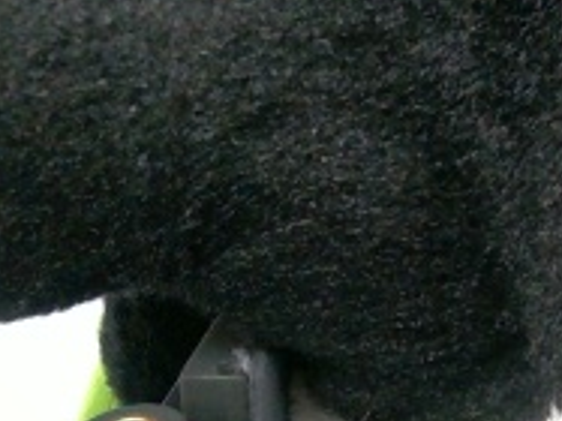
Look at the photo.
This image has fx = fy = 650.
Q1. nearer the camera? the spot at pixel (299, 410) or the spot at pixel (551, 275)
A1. spot at pixel (551, 275)

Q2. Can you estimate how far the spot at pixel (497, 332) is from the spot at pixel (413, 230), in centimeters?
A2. 1.7

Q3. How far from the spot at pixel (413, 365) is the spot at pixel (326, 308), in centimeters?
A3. 1.3

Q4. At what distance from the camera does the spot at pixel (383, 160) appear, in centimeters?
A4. 6.2

